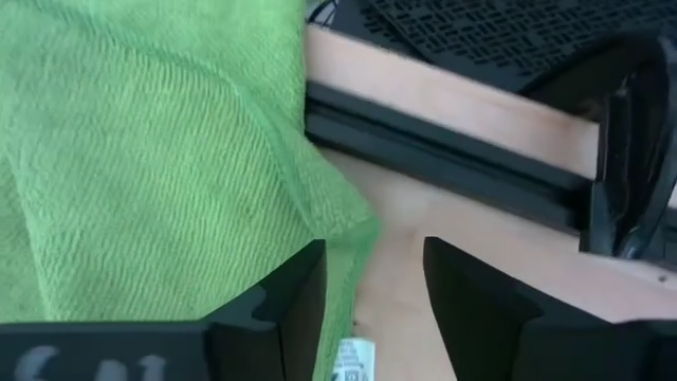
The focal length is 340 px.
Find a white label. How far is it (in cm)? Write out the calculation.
Pixel: (355, 358)
Opposite edges: (336, 359), (374, 359)
Size in the image = 374 - 336 = 38 px
True size ≈ 1.6 cm
Depth = focal length * true size / size in the image = 340 * 1.6 / 38 = 14.3 cm
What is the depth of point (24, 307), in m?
0.145
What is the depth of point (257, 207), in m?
0.137
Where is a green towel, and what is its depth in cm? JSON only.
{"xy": [170, 185], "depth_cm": 14.1}
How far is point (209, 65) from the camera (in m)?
0.139
